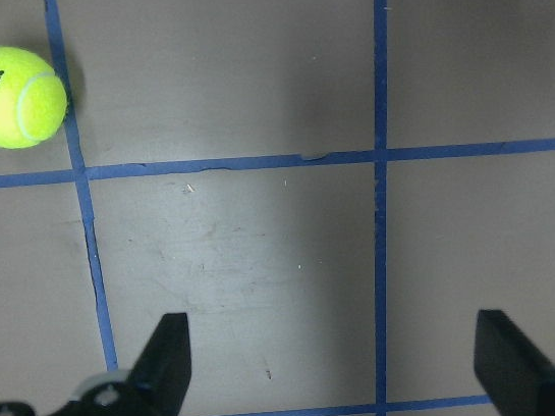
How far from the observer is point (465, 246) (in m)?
0.399

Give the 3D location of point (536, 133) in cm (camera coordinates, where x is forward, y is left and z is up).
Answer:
(37.4, -20.8, 6.0)

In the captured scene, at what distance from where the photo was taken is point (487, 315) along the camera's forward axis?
0.441 ft

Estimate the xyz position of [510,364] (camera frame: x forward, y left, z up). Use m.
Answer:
(0.117, -0.059, -0.039)

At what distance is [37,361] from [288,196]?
0.868 feet

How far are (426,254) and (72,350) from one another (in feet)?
1.039

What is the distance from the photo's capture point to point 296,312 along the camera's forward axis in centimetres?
41.4

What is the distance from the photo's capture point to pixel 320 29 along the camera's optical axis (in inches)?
13.86

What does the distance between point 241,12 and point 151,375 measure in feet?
0.980

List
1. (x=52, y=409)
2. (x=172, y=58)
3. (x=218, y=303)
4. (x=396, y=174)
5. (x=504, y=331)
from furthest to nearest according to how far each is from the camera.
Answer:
(x=52, y=409)
(x=218, y=303)
(x=396, y=174)
(x=172, y=58)
(x=504, y=331)

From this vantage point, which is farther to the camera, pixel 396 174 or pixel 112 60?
pixel 396 174

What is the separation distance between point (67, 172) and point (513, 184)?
14.13 inches

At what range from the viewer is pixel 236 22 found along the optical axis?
0.351m

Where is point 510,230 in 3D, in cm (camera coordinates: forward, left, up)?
(39.6, -19.8, -1.9)

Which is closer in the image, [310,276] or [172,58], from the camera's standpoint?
[172,58]

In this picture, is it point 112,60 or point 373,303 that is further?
point 373,303

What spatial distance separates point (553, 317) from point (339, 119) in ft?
0.871

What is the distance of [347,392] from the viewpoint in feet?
1.432

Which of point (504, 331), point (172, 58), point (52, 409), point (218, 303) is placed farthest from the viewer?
point (52, 409)

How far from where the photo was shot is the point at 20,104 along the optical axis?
310 mm

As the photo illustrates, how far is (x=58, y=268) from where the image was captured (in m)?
0.402

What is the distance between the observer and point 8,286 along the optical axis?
15.96 inches

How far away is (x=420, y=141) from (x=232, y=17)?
171 millimetres
